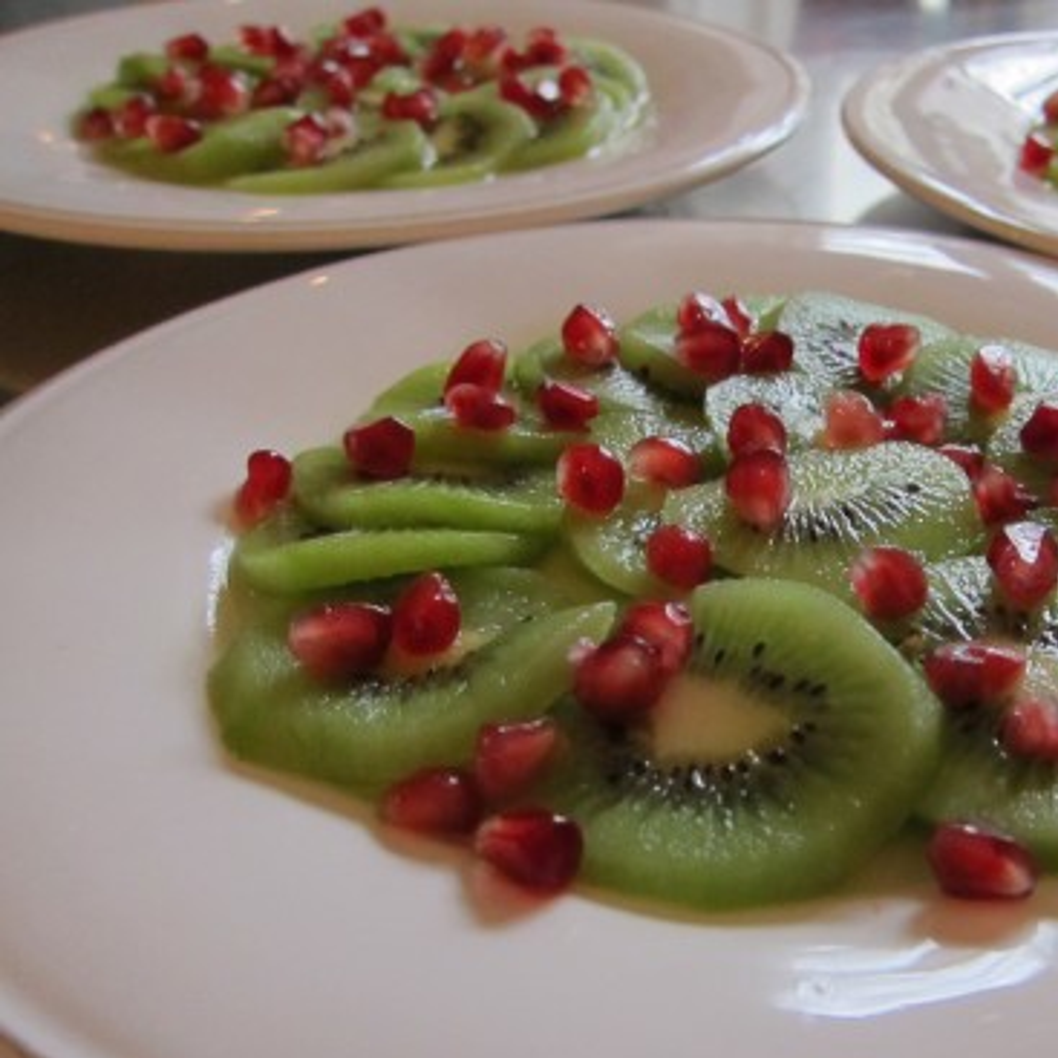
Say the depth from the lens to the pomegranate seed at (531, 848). Close to 24.3 centimetres.
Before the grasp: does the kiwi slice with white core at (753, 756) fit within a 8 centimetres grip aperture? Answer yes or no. yes
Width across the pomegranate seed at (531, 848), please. 0.9 centimetres, roughly.
